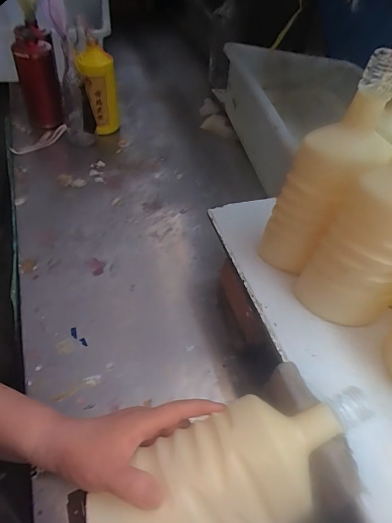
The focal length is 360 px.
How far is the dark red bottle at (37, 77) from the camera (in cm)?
72.3
